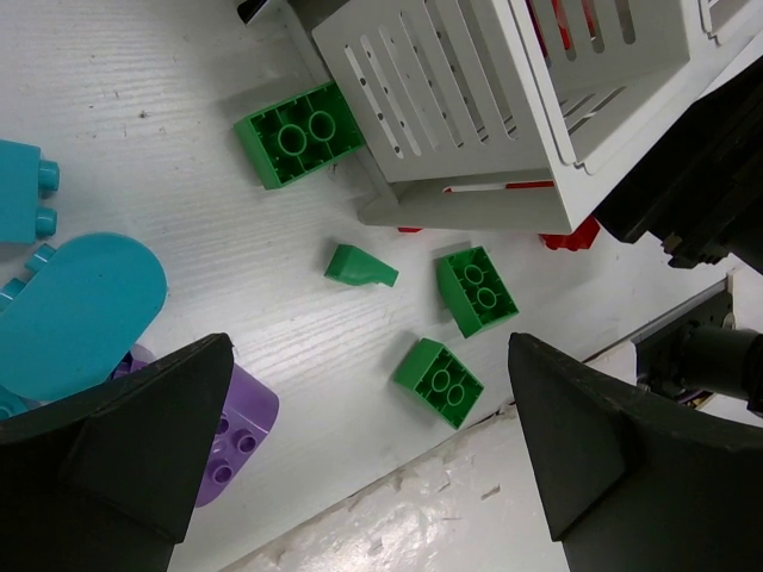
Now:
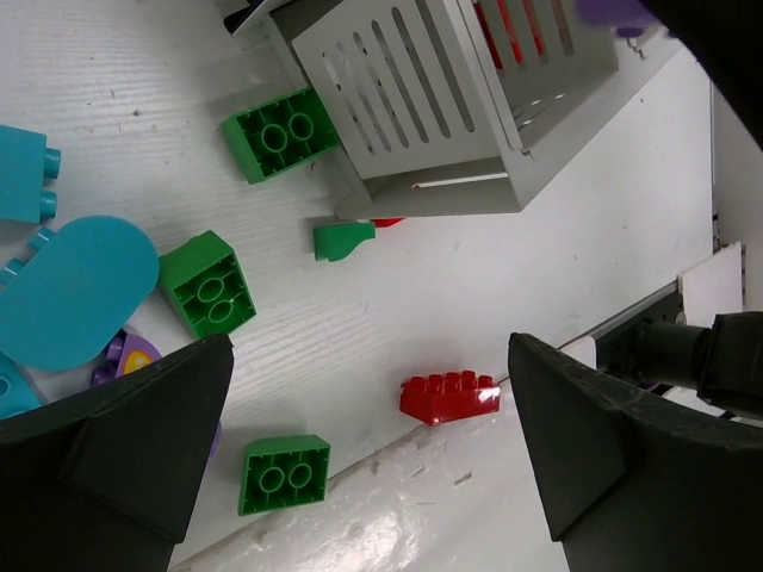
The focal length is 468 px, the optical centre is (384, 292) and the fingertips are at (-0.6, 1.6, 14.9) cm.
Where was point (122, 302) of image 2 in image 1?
[127, 325]
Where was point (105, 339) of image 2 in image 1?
[110, 365]
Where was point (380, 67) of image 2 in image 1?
[409, 58]
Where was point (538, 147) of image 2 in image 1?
[593, 157]
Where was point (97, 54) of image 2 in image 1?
[99, 51]
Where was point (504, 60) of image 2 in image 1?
[550, 46]
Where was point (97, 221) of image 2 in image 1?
[98, 239]
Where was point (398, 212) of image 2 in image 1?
[427, 219]
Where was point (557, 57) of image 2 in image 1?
[614, 45]
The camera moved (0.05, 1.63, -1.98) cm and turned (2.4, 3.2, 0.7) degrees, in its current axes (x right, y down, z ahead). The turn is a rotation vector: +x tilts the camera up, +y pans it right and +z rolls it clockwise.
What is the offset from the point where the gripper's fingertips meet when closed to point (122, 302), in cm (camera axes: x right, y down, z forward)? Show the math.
Match in image 1: (127, 325)
Lens distortion: small
Corrected for the turn = (127, 325) rotated by (-2.4, -3.2, -0.7) degrees = (91, 350)
Parallax in y = 350 - 302 = 48 px
Pixels from centre = 350 - 292 = 58 px
Depth = (focal length × move down - pixels from centre × move ahead) / parallax = (468 × 1.63 - 58 × (-1.98)) / 48 = (762.84 - (-114.84)) / 48 = 877.68 / 48 = 18.3 cm
Right of the camera ≈ -10.4 cm
Down from the camera ≈ 0.4 cm
From the fingertips = (right, down, depth) - fingertips = (-10.4, 0.4, 18.3) - (-0.6, 1.6, 14.9) = (-9.8, -1.2, 3.4) cm
Between the fingers? no
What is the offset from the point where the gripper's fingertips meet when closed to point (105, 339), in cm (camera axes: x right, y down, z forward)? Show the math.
Match in image 1: (110, 365)
Lens distortion: small
Corrected for the turn = (110, 365) rotated by (-2.4, -3.2, -0.7) degrees = (72, 392)
Parallax in y = 392 - 339 = 53 px
Pixels from centre = 392 - 292 = 100 px
Depth = (focal length × move down - pixels from centre × move ahead) / parallax = (468 × 1.63 - 100 × (-1.98)) / 53 = (762.84 - (-198)) / 53 = 960.84 / 53 = 18.1 cm
Right of the camera = (x - centre x) × depth / focal length = (105 - 384) × 18.1 / 468 = -10.8 cm
Down from the camera = (y - centre y) × depth / focal length = (339 - 292) × 18.1 / 468 = 1.8 cm
From the fingertips = (right, down, depth) - fingertips = (-10.8, 1.8, 18.1) - (-0.6, 1.6, 14.9) = (-10.2, 0.2, 3.2) cm
Between the fingers? no
